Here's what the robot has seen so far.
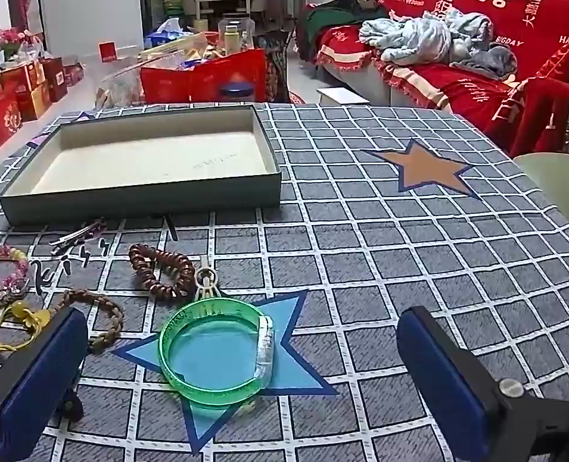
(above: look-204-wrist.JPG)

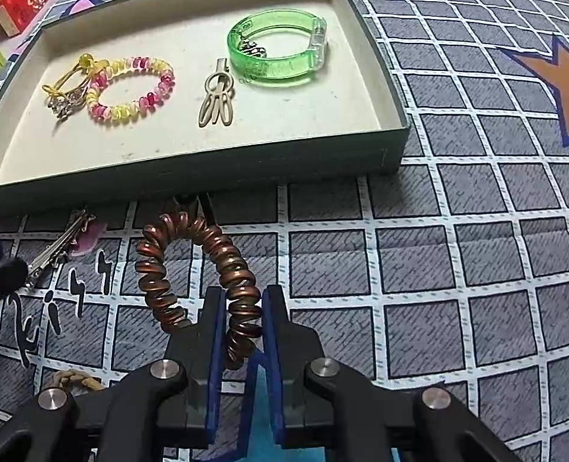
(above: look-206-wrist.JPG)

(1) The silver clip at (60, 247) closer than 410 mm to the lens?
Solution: yes
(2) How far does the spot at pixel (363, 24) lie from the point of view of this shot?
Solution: about 210 mm
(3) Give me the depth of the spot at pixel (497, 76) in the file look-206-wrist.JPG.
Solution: about 228 mm
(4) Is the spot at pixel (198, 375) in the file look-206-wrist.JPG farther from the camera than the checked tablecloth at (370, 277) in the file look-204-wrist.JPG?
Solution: no
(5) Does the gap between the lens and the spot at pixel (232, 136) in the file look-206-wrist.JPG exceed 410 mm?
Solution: no
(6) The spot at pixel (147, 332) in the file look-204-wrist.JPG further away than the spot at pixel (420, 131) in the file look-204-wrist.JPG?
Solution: no
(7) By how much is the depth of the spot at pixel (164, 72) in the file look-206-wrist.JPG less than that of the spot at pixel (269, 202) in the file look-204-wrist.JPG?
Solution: 117 mm
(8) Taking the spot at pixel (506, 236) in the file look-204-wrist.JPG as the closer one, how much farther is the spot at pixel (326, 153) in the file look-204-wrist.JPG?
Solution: about 125 mm
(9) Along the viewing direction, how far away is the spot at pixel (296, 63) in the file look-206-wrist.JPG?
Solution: about 225 mm
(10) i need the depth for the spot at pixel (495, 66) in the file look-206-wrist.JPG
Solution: about 234 mm
